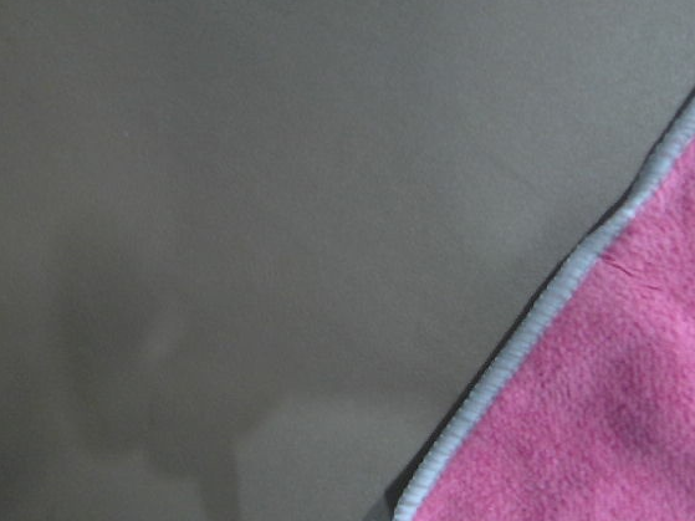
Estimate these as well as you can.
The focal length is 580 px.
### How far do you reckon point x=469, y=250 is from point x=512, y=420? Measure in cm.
4.8 cm or so.

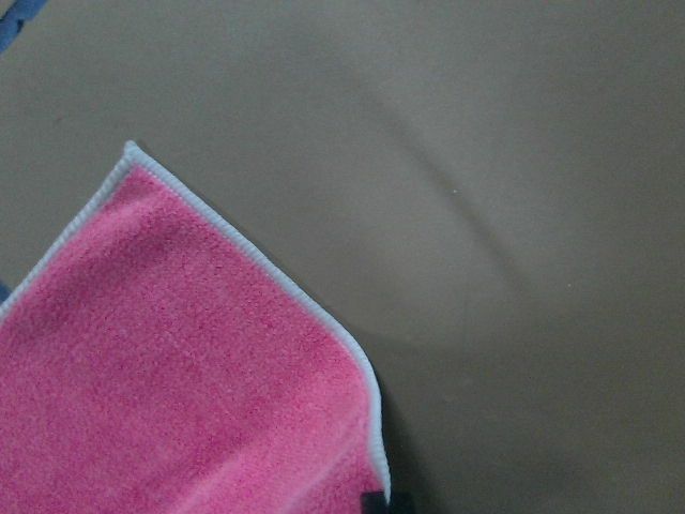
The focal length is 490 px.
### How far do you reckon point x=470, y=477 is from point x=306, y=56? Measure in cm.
21.3 cm or so.

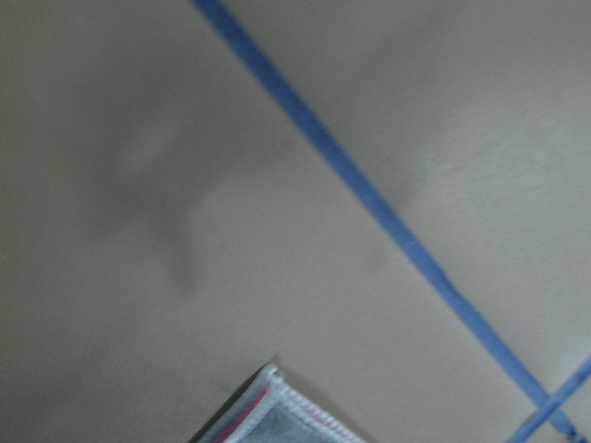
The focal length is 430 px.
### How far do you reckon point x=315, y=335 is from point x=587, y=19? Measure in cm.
21.6 cm or so.

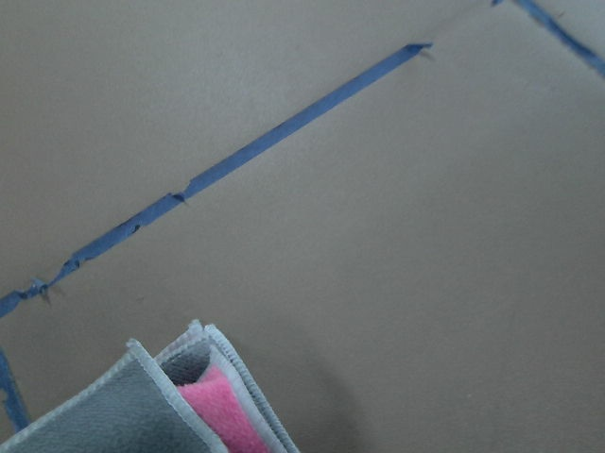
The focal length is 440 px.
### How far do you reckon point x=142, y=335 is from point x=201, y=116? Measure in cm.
14.2 cm or so.

